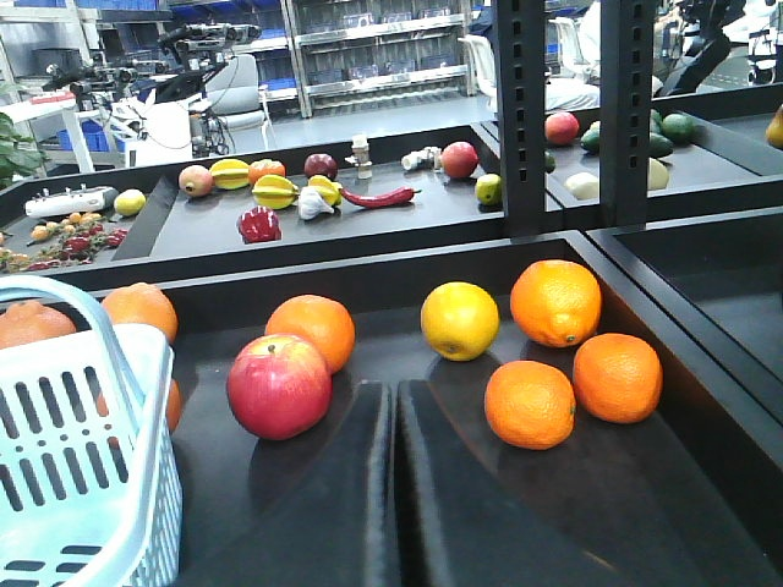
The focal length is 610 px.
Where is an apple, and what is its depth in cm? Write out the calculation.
Location: (278, 385)
Opposite edges: (231, 409), (324, 362)
Apparent size = sqrt((324 - 231)**2 + (409 - 362)**2) = 104 px
Actual size ~ 9.1 cm
Distance = focal length * actual size / apparent size = 610 * 9.1 / 104 = 53.4 cm
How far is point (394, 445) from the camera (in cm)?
9.6
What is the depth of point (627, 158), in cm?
75.0
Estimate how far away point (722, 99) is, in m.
1.456
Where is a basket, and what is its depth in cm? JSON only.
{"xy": [91, 508], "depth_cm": 50.4}
